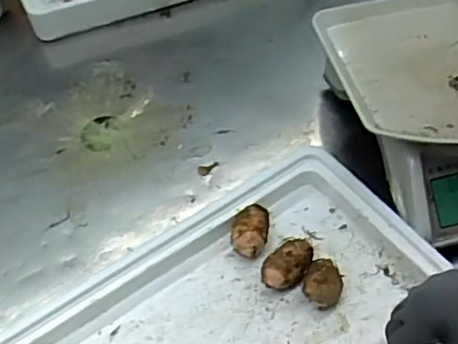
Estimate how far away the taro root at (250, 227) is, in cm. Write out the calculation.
Edges: (253, 203), (253, 259)
Actual span: about 6.0 cm
Span in the image = 259 - 203 = 56 px
Focal length: about 610 px
Distance = focal length * actual span / span in the image = 610 * 6.0 / 56 = 65.4 cm
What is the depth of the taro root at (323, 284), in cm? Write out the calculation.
Edges: (322, 258), (322, 310)
Actual span: about 5.2 cm
Span in the image = 310 - 258 = 52 px
Distance = focal length * actual span / span in the image = 610 * 5.2 / 52 = 61.0 cm
